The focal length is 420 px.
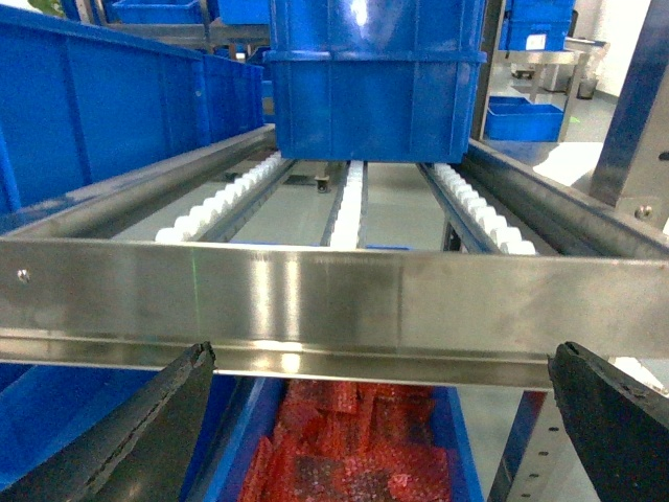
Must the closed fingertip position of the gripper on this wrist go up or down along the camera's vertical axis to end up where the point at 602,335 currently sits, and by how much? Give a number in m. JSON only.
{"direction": "down", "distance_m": 0.026}

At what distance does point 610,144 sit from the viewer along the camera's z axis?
1.206 feet

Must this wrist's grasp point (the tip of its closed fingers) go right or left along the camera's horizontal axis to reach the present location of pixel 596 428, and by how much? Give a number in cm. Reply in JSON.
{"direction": "right", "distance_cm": 4.2}

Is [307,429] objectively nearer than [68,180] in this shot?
No

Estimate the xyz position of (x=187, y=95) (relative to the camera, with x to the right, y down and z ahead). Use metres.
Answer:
(-0.258, -0.272, 0.696)

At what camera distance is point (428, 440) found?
2.594ft

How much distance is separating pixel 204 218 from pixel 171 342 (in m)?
0.15

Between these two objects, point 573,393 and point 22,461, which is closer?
point 573,393

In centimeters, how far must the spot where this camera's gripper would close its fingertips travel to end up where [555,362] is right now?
9.9

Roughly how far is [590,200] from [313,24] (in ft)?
1.61

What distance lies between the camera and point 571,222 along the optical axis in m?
0.40

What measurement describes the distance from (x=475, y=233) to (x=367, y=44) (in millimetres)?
396

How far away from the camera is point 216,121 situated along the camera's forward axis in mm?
800

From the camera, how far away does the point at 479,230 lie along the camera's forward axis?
0.43 metres

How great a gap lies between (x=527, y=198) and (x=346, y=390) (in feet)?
1.70

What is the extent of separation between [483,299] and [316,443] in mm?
561

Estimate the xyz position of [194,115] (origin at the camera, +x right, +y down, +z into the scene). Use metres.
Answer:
(-0.259, -0.252, 0.734)

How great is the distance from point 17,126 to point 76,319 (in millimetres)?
201

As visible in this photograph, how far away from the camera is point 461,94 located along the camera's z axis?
2.191ft

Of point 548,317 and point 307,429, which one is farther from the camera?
point 307,429

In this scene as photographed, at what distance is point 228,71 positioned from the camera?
0.84 m

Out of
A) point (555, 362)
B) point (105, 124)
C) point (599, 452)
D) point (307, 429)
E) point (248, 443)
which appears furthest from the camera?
point (307, 429)

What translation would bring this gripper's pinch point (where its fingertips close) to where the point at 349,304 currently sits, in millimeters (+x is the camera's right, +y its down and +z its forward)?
(-4, 7, 170)

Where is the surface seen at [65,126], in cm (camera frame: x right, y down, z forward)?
(-27.5, -13.2, 41.4)

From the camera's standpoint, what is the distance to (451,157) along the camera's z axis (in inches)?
27.91

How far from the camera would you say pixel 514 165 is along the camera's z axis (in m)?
0.55

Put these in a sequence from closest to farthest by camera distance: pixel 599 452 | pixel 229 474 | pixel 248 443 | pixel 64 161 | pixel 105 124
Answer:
pixel 599 452 < pixel 64 161 < pixel 105 124 < pixel 229 474 < pixel 248 443
